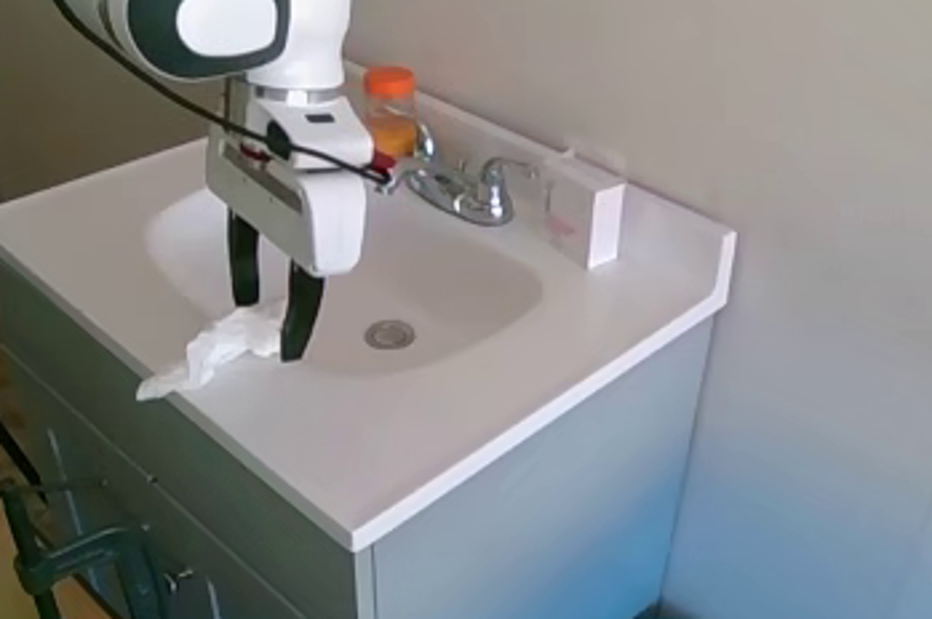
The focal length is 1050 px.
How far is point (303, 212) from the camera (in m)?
0.770
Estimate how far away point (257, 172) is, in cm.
82.3
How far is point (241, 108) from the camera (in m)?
0.768
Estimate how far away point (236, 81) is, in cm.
76.5
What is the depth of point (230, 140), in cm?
84.6
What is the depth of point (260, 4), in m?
0.694
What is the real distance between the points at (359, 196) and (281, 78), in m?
0.099
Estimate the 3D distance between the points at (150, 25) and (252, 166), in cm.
17.6
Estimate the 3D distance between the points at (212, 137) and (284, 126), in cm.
15.5
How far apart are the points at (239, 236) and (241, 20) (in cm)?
23.0
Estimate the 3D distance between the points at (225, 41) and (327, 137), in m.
0.096
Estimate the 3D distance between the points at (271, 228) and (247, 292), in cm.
10.9
